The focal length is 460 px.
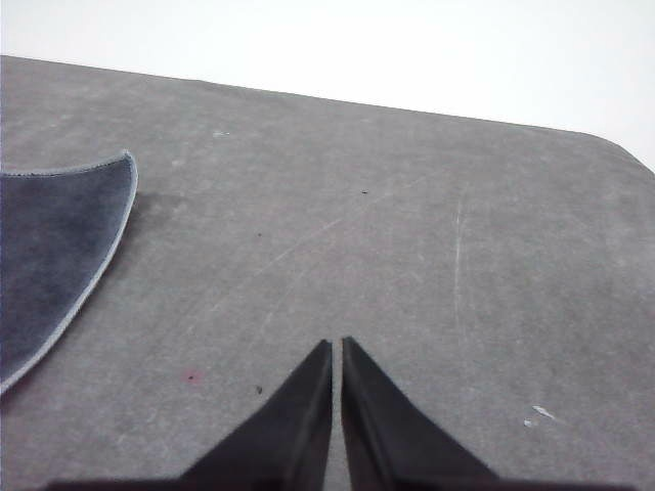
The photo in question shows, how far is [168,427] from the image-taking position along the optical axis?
221 millimetres

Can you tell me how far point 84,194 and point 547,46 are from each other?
1.942ft

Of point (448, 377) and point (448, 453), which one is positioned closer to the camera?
point (448, 453)

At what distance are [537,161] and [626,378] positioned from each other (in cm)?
35.8

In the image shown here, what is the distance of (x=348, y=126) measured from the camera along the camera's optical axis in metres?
0.60

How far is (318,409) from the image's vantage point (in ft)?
0.29

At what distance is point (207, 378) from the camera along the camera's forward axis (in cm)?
24.6

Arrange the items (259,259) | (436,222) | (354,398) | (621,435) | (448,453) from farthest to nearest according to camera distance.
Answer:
(436,222), (259,259), (621,435), (354,398), (448,453)

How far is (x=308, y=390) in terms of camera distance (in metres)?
0.09

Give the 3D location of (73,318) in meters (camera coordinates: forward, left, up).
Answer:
(0.270, 0.152, -0.043)

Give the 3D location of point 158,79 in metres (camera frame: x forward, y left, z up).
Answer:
(0.666, 0.255, 0.236)

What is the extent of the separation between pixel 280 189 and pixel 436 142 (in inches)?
9.86

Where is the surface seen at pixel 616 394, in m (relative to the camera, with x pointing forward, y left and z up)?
(0.272, -0.164, -0.088)

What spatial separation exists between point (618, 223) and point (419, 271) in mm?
247

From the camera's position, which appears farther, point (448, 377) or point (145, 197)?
point (145, 197)

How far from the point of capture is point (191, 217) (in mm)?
376

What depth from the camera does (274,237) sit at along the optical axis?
1.200ft

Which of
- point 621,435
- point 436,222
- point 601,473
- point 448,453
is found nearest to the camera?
point 448,453

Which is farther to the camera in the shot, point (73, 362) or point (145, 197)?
point (145, 197)

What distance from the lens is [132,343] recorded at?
0.26m

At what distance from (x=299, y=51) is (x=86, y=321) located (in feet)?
1.64

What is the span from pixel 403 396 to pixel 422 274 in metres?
0.26

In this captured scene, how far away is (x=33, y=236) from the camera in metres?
0.33
